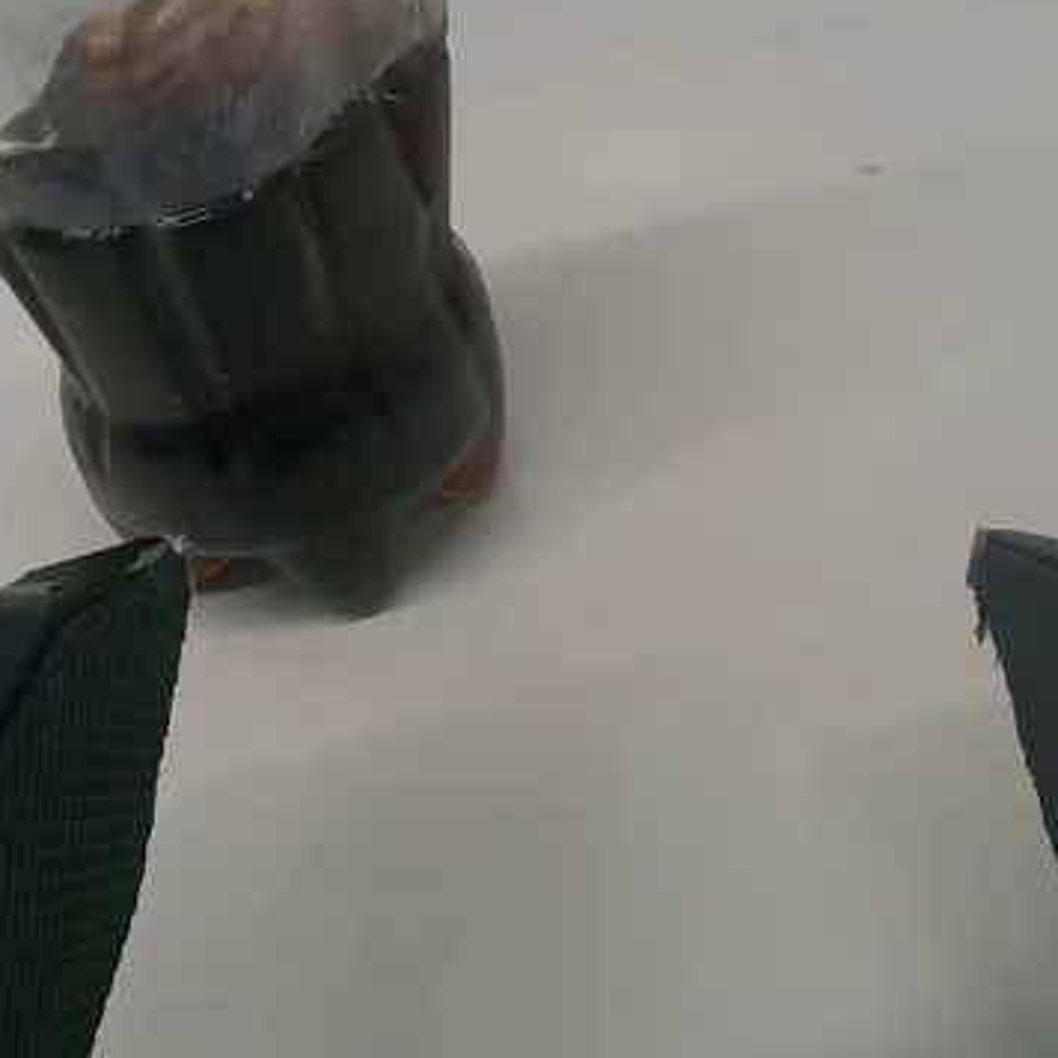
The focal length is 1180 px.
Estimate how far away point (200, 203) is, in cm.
13.0
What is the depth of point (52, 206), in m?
0.130
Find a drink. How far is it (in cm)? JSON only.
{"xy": [283, 372], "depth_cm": 14.8}
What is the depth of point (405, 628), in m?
0.167
